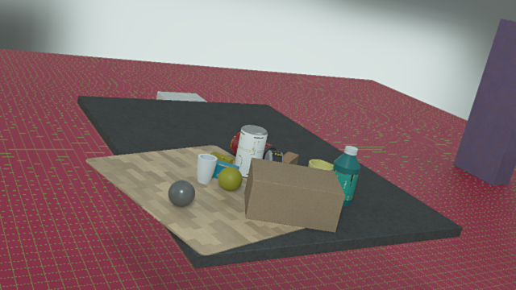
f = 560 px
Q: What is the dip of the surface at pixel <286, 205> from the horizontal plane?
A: 90 degrees
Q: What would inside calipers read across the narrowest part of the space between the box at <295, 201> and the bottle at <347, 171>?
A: 34 mm
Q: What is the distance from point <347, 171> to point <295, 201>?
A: 208 mm
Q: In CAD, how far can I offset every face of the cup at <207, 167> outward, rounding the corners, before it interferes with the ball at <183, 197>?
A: 107 mm
